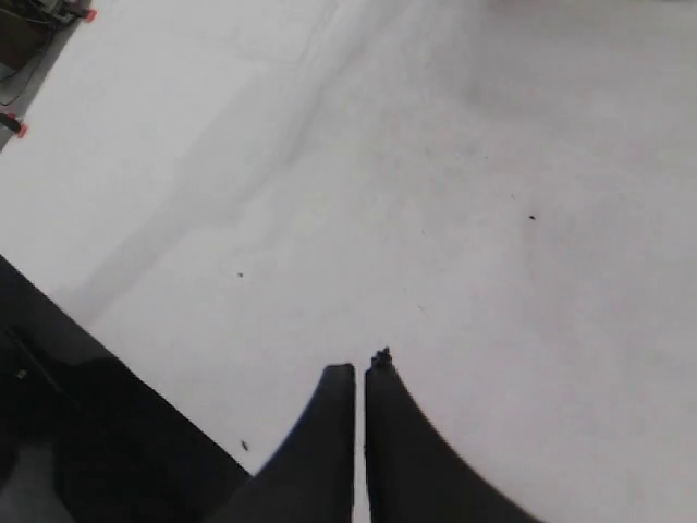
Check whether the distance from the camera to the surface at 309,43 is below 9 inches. no
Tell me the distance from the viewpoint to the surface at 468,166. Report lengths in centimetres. about 39.3 centimetres
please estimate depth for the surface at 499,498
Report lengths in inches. about 2.8 inches
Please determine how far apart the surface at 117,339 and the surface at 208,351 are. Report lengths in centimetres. about 11.0 centimetres
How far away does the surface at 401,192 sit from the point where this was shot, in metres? about 0.412 metres
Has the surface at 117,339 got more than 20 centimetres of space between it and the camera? yes
